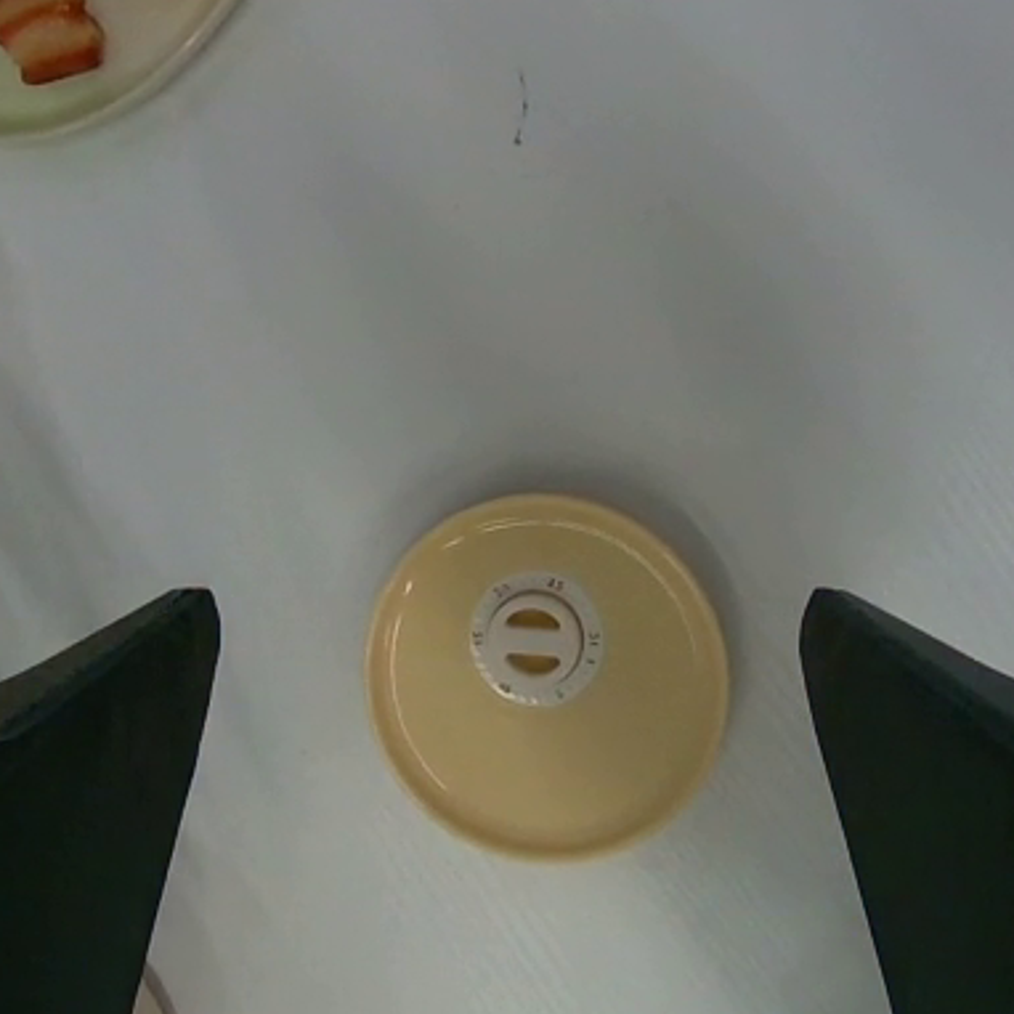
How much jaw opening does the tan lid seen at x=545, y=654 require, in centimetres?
approx. 11.2 centimetres
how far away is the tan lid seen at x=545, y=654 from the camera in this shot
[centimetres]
approx. 32.2 centimetres
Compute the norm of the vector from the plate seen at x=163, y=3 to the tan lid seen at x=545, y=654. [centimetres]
approx. 25.0 centimetres
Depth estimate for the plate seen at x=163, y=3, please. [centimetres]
approx. 34.6 centimetres
